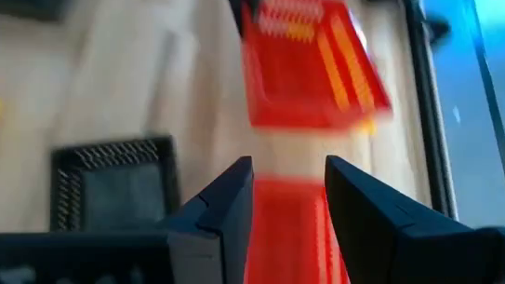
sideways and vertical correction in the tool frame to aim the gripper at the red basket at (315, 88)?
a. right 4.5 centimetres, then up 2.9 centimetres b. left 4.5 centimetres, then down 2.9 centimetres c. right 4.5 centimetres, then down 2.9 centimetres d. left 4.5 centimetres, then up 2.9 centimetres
c
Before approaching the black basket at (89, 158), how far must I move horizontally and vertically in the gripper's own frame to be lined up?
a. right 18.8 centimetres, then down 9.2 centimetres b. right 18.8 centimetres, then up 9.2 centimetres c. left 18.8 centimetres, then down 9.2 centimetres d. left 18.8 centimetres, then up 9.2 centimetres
c
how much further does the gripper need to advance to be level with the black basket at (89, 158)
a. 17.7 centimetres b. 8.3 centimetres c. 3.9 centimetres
a
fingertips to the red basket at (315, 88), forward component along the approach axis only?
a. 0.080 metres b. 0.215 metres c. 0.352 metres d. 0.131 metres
b
